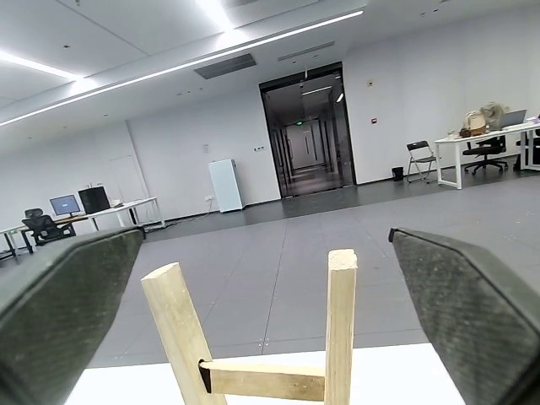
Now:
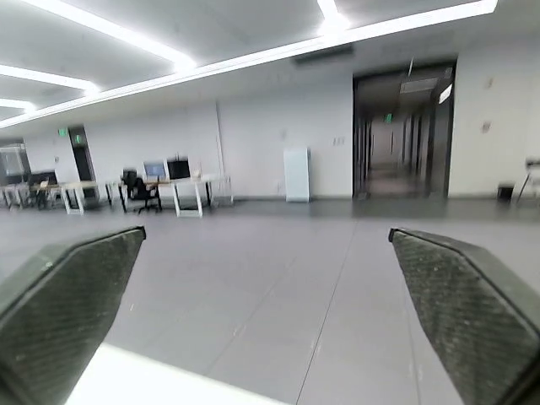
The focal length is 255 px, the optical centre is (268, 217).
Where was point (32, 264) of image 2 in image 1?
on the gripper
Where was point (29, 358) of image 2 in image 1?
on the gripper
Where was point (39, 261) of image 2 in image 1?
on the gripper
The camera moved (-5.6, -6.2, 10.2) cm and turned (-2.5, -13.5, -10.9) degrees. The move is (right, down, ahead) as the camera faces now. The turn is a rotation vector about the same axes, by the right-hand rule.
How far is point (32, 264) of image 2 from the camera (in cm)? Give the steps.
In image 1: it moves with the camera, so can't triangulate
Depth ~ 5.9 cm
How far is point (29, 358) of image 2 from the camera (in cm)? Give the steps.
In image 1: it moves with the camera, so can't triangulate
Depth ~ 5.4 cm
